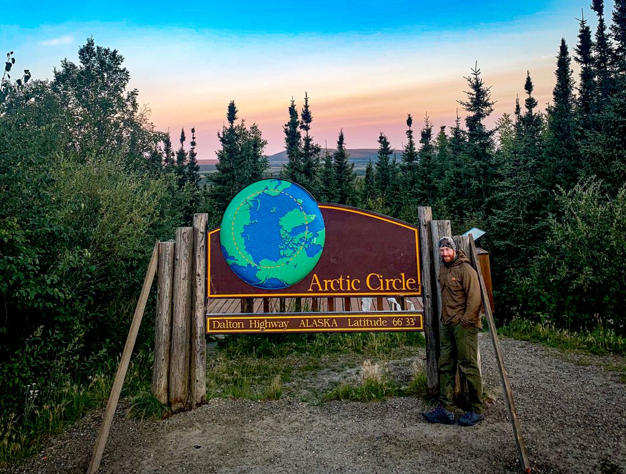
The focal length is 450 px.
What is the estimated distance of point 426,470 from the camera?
4.33 m

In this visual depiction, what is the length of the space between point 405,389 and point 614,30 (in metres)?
38.1

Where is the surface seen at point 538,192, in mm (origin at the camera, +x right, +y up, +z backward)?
(11200, 2182, -22547)

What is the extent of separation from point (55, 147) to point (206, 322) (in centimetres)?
1819

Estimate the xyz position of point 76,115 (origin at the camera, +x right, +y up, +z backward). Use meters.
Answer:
(-17.01, 8.69, -32.66)

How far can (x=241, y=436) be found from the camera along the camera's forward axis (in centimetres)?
518

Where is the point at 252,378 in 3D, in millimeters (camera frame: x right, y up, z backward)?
(-974, -2261, -7281)

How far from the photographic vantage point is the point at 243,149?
133 feet

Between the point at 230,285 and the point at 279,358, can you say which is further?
the point at 279,358

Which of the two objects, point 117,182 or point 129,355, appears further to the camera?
point 117,182

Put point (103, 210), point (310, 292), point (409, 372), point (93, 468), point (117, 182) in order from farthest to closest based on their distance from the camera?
point (117, 182)
point (103, 210)
point (409, 372)
point (310, 292)
point (93, 468)

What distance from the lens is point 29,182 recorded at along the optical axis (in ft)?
22.1

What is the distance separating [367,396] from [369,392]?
82 mm

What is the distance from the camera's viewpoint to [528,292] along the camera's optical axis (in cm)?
1269

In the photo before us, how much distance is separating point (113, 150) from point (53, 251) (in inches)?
1039

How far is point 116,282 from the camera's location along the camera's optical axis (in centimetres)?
1051

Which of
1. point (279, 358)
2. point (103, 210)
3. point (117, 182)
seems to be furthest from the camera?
point (117, 182)

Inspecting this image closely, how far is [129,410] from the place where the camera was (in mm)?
5730

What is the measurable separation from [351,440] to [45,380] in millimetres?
4509

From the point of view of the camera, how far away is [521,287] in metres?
13.3

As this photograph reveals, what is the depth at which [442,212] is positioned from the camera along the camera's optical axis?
27.0 metres

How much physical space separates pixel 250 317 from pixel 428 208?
282 cm

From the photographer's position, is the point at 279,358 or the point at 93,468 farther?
the point at 279,358
